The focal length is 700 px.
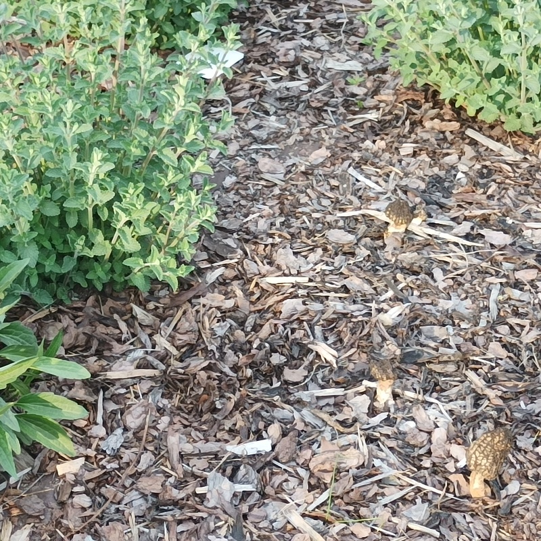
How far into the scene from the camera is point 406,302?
304cm

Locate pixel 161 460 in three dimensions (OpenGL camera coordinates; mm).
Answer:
(-390, -682, -2512)

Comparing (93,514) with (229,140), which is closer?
(93,514)

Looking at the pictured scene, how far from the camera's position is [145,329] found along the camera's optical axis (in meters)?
2.90

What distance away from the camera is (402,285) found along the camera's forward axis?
3113 mm

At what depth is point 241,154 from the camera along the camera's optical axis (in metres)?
3.76

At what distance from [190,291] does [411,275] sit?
1.00 m

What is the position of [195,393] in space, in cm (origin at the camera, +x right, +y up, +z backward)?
(-29, -48, -271)

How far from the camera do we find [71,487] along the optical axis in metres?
2.39

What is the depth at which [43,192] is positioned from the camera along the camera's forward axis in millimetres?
2469

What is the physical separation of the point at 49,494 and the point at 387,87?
2.89 meters

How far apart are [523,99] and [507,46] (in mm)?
349

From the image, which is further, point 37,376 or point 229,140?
point 229,140

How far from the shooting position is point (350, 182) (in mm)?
3592

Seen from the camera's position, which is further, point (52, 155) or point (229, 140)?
point (229, 140)

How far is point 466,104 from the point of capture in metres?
3.71

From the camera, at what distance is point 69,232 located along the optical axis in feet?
8.89

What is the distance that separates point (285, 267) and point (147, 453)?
3.55 feet

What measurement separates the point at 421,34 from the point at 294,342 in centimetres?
176

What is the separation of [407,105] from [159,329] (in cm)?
202

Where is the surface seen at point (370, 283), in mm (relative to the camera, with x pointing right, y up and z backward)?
(446, -59, -3125)
